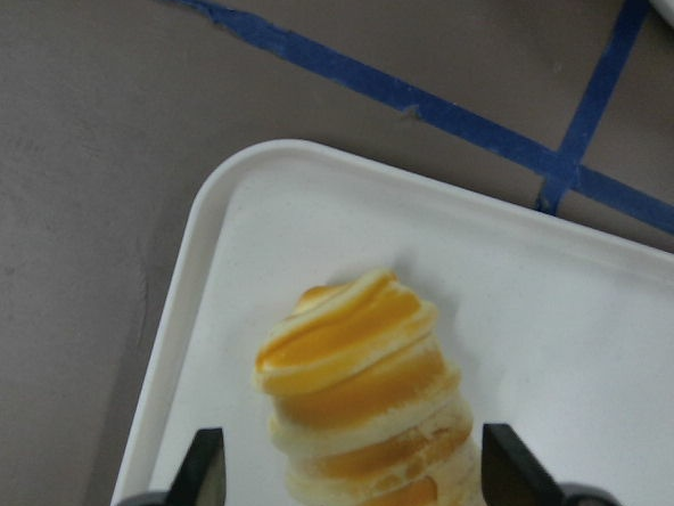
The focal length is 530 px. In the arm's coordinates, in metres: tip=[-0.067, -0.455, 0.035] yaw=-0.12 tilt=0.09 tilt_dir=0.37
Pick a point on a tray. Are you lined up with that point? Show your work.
Tray: pixel (556, 320)
Going straight down, the gripper lands at: (350, 446)
Error right in the picture ≈ 0.085 m
Error up in the picture ≈ 0.027 m
Picture right, in the arm's axes = (cos(yaw), sin(yaw)) = (cos(-0.12), sin(-0.12)) = (0.993, -0.120)
Picture up, in the arm's axes = (-sin(yaw), cos(yaw)) = (0.120, 0.993)
Move = error right · picture right + error up · picture up = 0.085 · (0.993, -0.120) + 0.027 · (0.120, 0.993) = (0.088, 0.017) m
New position = tip + move = (-0.067, -0.455) + (0.088, 0.017) = (0.021, -0.438) m
Length of the move = √(0.088² + 0.017²) = 0.090 m
Lined up (within 0.02 m)? 0.090 ≥ 0.02, so no
